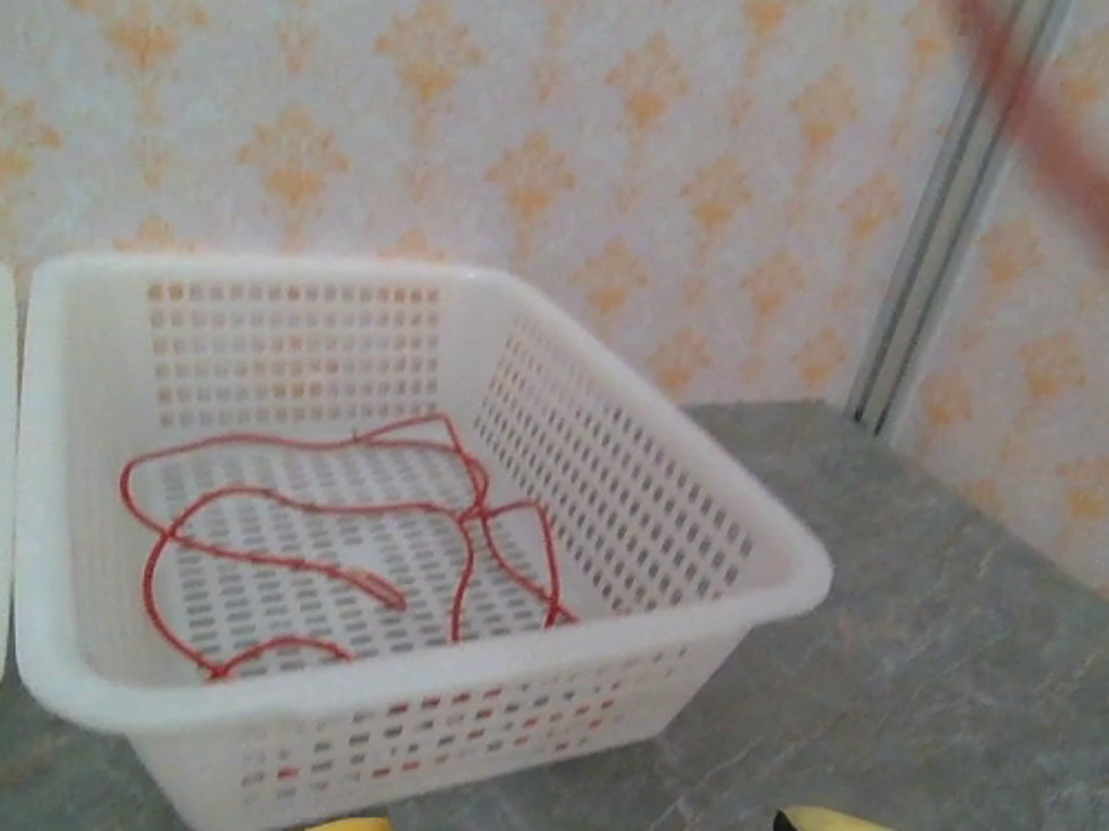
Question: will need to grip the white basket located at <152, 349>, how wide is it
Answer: 26.4 centimeters.

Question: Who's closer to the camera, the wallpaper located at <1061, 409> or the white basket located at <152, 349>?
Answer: The white basket.

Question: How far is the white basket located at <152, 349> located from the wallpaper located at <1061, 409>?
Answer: 60.6 centimeters.

